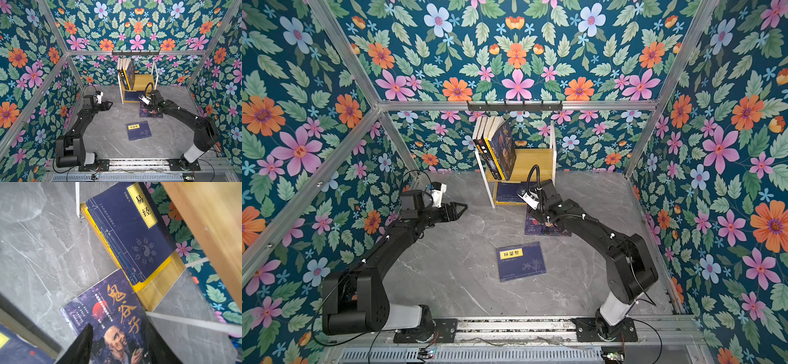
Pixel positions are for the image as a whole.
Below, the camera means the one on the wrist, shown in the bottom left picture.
gripper tip distance to the portrait book located at (115, 306) = 13.7 cm.
